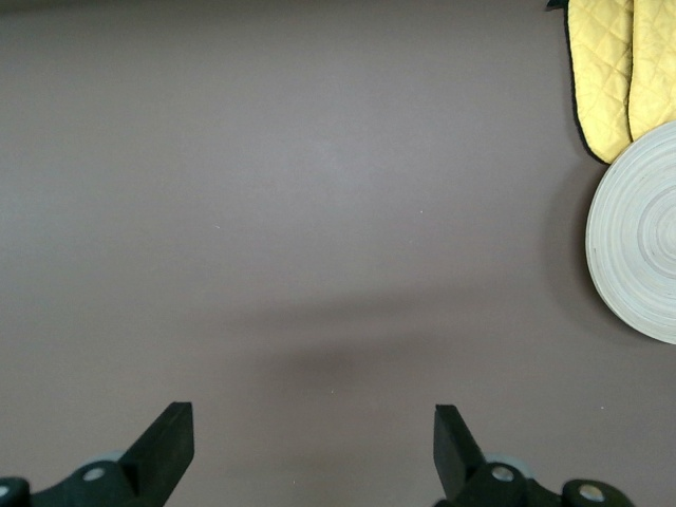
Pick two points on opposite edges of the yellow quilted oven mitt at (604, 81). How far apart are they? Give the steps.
Actual size ~ 6.6 cm
Edge pixels: (574, 81), (628, 81)
Size in the image = 628 - 574 = 54 px
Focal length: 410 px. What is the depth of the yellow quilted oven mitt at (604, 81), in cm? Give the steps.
Distance from the camera = focal length * actual size / size in the image = 410 * 6.6 / 54 = 50.1 cm
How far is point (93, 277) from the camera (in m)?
0.569
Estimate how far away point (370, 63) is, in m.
0.537
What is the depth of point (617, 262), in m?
0.535
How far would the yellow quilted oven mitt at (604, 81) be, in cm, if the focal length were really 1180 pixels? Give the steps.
Distance from the camera = focal length * actual size / size in the image = 1180 * 6.6 / 54 = 144.2 cm
